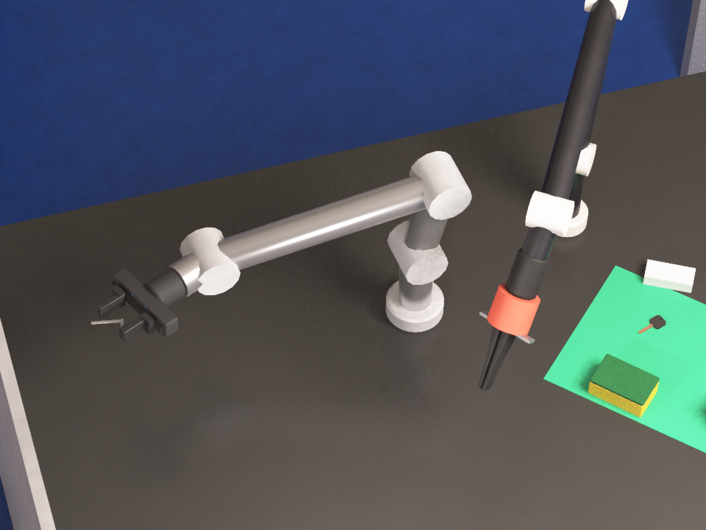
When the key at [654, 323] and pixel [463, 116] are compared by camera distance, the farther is pixel [463, 116].
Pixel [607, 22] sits three hundred eighty-nine centimetres from the camera.
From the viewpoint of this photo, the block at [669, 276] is four hundred thirteen centimetres away.
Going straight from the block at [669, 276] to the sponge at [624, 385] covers twenty-six centimetres.
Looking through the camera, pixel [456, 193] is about three hundred eighty-three centimetres away.
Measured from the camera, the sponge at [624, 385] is three hundred ninety-seven centimetres away.
